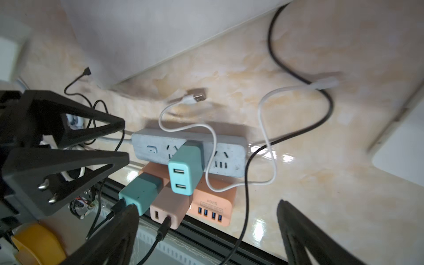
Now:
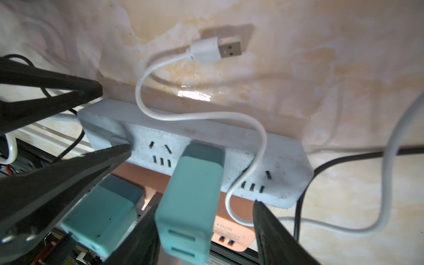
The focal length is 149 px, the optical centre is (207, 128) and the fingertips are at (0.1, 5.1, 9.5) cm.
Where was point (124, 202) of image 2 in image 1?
[151, 184]
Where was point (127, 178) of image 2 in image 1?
[153, 174]
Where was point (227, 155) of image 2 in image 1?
[204, 146]
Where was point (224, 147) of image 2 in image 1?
[202, 141]
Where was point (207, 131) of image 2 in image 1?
[194, 136]
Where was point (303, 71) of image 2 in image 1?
[232, 102]
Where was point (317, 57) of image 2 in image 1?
[236, 96]
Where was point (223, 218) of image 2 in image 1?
[209, 193]
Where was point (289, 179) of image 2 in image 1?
[236, 155]
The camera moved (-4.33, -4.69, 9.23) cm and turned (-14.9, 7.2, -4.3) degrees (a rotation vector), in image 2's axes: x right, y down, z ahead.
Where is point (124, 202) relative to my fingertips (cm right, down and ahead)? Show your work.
In image 1: (151, 184)
Lens distortion: small
Corrected for the turn = (151, 184) rotated by (14.9, -7.2, 4.3) degrees = (130, 140)
Parallax in y = 140 - 202 = -62 px
Pixels from centre = 140 - 128 = 12 px
Depth = (focal length * move down - pixels from centre * move ahead) / parallax = (149 * (-4.69) - 12 * 9.23) / (-62) = (-698.81 - 110.76) / (-62) = -809.57 / (-62) = 13.1 cm
Right of the camera ≈ -7.3 cm
Down from the camera ≈ 6.1 cm
From the fingertips = (right, down, depth) - fingertips = (-7.3, 6.1, 13.1) - (0.1, 5.1, 9.5) = (-7.4, 1.0, 3.6) cm
Between the fingers? no
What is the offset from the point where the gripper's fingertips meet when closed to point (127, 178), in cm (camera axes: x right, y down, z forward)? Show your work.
In image 1: (153, 174)
Lens distortion: small
Corrected for the turn = (153, 174) rotated by (14.9, -7.2, 4.3) degrees = (132, 130)
Parallax in y = 130 - 178 = -48 px
Pixels from centre = 130 - 128 = 2 px
Depth = (focal length * move down - pixels from centre * move ahead) / parallax = (149 * (-4.69) - 2 * 9.23) / (-48) = (-698.81 - 18.46) / (-48) = -717.27 / (-48) = 14.9 cm
Right of the camera ≈ -8.0 cm
Down from the camera ≈ 4.7 cm
From the fingertips = (right, down, depth) - fingertips = (-8.0, 4.7, 14.9) - (0.1, 5.1, 9.5) = (-8.1, -0.4, 5.4) cm
Between the fingers? no
